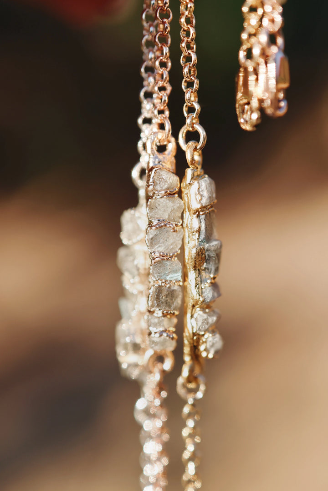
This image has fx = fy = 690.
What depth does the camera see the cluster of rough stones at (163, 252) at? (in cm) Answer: ~8.6 cm
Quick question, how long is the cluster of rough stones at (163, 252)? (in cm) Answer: ~2.4 cm
